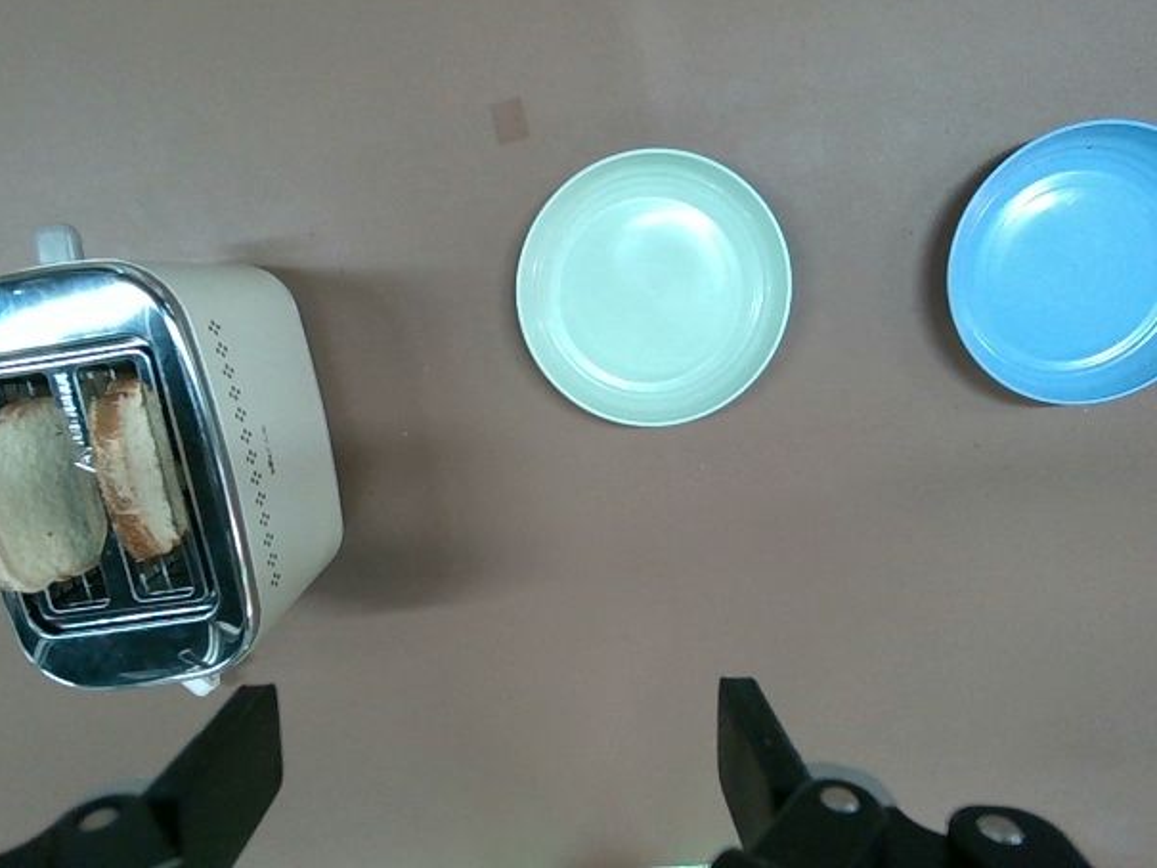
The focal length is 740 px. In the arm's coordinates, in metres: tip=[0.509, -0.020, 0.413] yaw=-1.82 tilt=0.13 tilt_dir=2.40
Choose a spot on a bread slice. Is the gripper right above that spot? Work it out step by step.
Bread slice: pixel (29, 522)
Where the gripper would land: (569, 393)
Error right in the image ≈ -0.289 m
Error up in the image ≈ -0.037 m
Image right, in the arm's axes = (cos(yaw), sin(yaw)) = (cos(-1.82), sin(-1.82)) = (-0.247, -0.969)
Image up, in the arm's axes = (-sin(yaw), cos(yaw)) = (0.969, -0.247)
Move = error right · image right + error up · image up = -0.289 · (-0.247, -0.969) + (-0.037) · (0.969, -0.247) = (0.036, 0.289) m
Target = tip + move = (0.509, -0.020) + (0.036, 0.289) = (0.545, 0.269) m
Distance to move = √(0.036² + 0.289²) = 0.291 m
Lined up (within 0.02 m)? 0.291 ≥ 0.02, so no
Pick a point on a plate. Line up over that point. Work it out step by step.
Plate: pixel (653, 283)
Where the gripper would land: (569, 393)
Error right in the image ≈ 0.063 m
Error up in the image ≈ 0.080 m
Image right, in the arm's axes = (cos(yaw), sin(yaw)) = (cos(-1.82), sin(-1.82)) = (-0.247, -0.969)
Image up, in the arm's axes = (-sin(yaw), cos(yaw)) = (0.969, -0.247)
Move = error right · image right + error up · image up = 0.063 · (-0.247, -0.969) + 0.080 · (0.969, -0.247) = (0.062, -0.081) m
Target = tip + move = (0.509, -0.020) + (0.062, -0.081) = (0.571, -0.101) m
Distance to move = √(0.062² + (-0.081)²) = 0.102 m
Lined up before moving (within 0.02 m)? 0.102 ≥ 0.02, so no
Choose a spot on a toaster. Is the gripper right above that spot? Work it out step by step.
Toaster: pixel (71, 324)
Where the gripper would land: (569, 393)
Error right in the image ≈ -0.262 m
Error up in the image ≈ 0.069 m
Image right, in the arm's axes = (cos(yaw), sin(yaw)) = (cos(-1.82), sin(-1.82)) = (-0.247, -0.969)
Image up, in the arm's axes = (-sin(yaw), cos(yaw)) = (0.969, -0.247)
Move = error right · image right + error up · image up = -0.262 · (-0.247, -0.969) + 0.069 · (0.969, -0.247) = (0.132, 0.237) m
Target = tip + move = (0.509, -0.020) + (0.132, 0.237) = (0.641, 0.217) m
Distance to move = √(0.132² + 0.237²) = 0.271 m
Lined up (within 0.02 m)? 0.271 ≥ 0.02, so no
